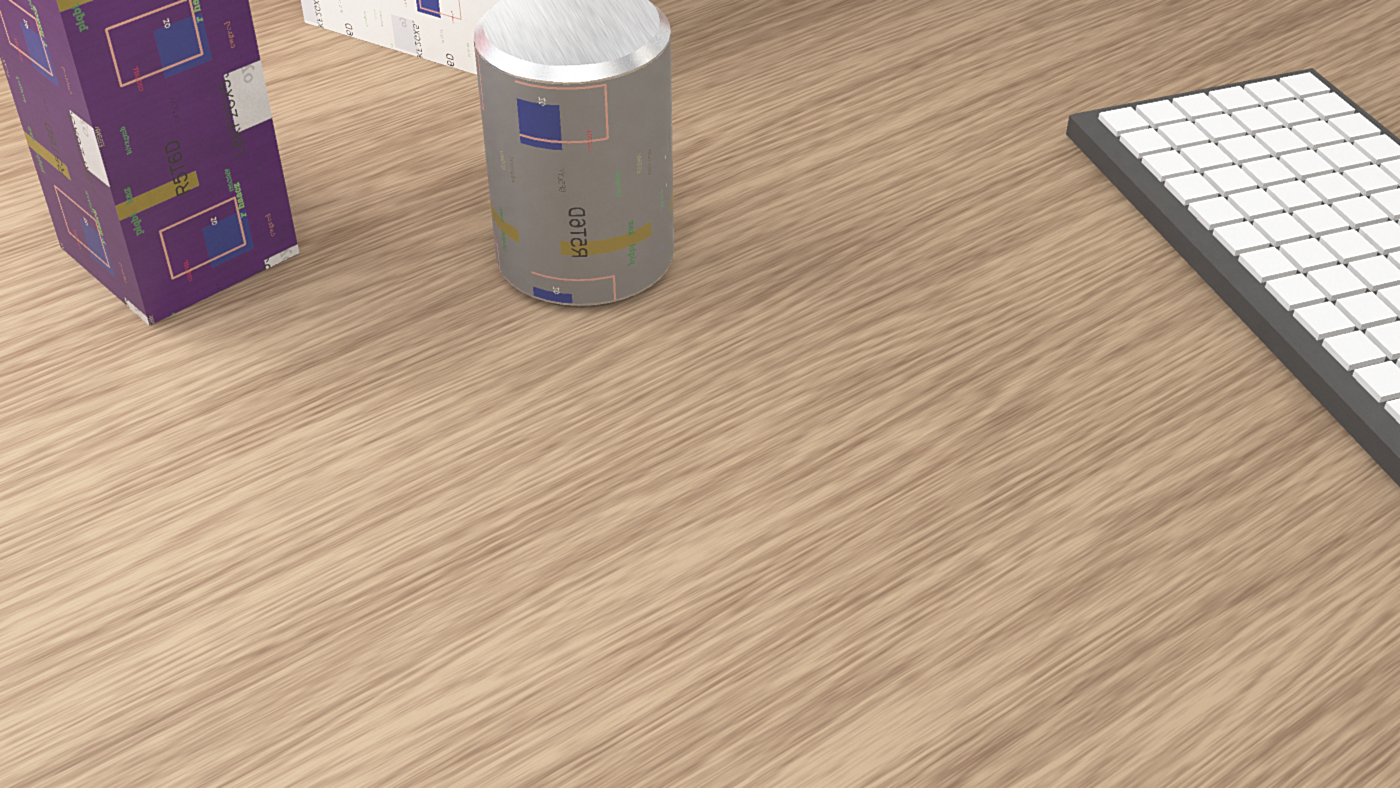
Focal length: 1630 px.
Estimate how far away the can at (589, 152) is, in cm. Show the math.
Actual span ≈ 7.2 cm
Edges: (485, 154), (672, 151)
Apparent span = √((672 − 485)² + (154 − 151)²) = 187 px
Distance from the camera = focal length × actual span / apparent span = 1630 × 7.2 / 187 = 62.8 cm
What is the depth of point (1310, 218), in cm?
67.7
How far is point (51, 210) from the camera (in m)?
0.675
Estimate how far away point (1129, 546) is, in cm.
55.9
